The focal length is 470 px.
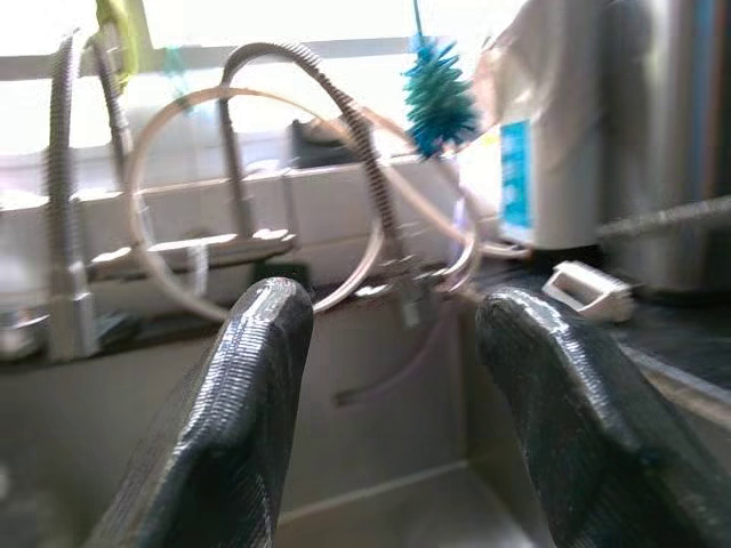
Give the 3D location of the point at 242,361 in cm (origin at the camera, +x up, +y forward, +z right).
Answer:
(-1.2, 6.6, -1.8)

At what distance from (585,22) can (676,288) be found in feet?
0.737

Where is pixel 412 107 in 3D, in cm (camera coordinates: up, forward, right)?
(12.9, 35.0, 3.4)

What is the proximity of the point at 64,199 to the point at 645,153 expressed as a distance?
38.8cm

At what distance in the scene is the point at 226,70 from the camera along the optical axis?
1.322 feet

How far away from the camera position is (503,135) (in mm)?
463

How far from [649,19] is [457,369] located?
0.353 meters

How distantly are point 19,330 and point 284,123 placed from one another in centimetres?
32.9

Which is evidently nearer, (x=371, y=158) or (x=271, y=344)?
(x=271, y=344)

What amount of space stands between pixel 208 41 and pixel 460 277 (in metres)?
0.343

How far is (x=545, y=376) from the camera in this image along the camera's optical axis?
7.4 cm

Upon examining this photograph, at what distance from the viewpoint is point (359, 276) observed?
462mm

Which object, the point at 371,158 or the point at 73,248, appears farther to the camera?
the point at 371,158

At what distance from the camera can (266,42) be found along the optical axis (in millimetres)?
373

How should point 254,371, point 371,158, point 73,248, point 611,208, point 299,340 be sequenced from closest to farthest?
point 254,371 < point 299,340 < point 73,248 < point 371,158 < point 611,208

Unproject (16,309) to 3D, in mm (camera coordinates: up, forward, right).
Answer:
(-32, 426, -332)

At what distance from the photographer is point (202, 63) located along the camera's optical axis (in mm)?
448

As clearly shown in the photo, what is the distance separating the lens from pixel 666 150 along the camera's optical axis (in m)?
0.323

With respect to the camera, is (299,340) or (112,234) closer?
(299,340)

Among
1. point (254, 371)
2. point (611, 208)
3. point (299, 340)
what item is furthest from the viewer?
point (611, 208)

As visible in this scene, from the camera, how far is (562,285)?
1.242ft

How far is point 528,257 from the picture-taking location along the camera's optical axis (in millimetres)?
459

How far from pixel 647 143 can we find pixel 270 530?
37.0cm
